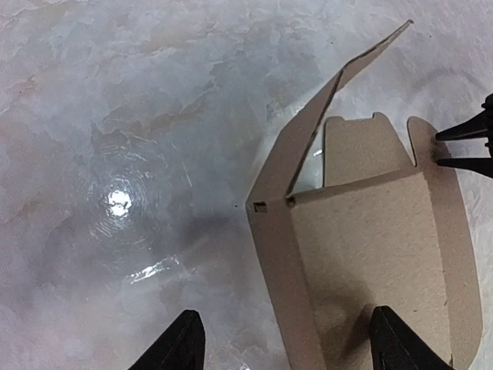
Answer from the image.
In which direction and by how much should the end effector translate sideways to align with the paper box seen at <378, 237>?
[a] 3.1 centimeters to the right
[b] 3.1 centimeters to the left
[a] 3.1 centimeters to the right
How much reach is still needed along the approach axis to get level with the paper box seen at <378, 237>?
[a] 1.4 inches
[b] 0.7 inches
[b] 0.7 inches
